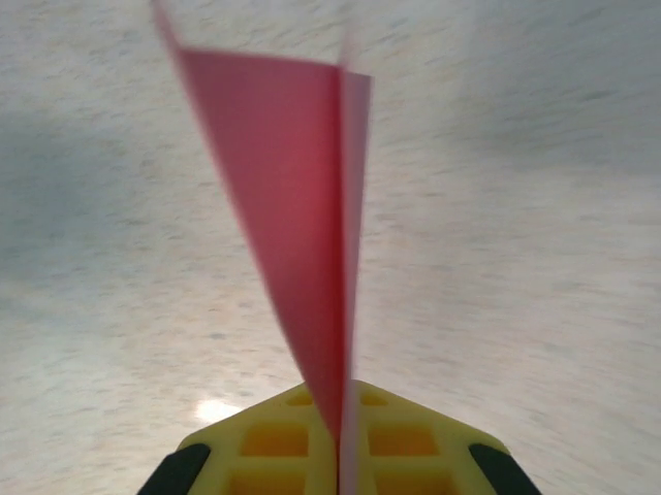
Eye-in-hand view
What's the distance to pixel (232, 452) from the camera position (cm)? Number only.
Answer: 6.0
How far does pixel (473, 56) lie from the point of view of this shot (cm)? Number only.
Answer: 21.0
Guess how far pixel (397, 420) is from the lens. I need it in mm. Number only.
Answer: 70
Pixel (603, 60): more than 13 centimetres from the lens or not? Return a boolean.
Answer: true
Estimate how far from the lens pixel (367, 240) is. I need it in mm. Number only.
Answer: 224
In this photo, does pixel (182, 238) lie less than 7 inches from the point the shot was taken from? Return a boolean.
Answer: false
